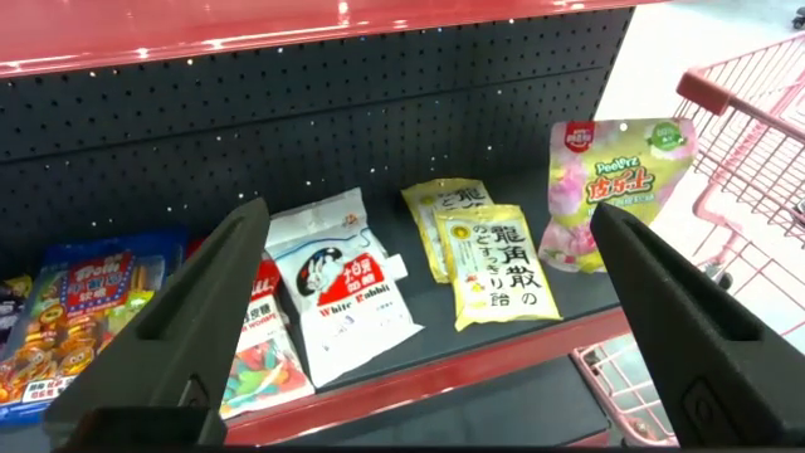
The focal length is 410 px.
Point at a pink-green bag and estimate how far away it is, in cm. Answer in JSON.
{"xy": [618, 189], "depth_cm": 49.2}
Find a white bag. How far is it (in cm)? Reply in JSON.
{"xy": [346, 302], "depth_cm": 48.4}
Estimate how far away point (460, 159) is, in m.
0.65
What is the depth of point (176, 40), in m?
0.16
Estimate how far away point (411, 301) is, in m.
0.52
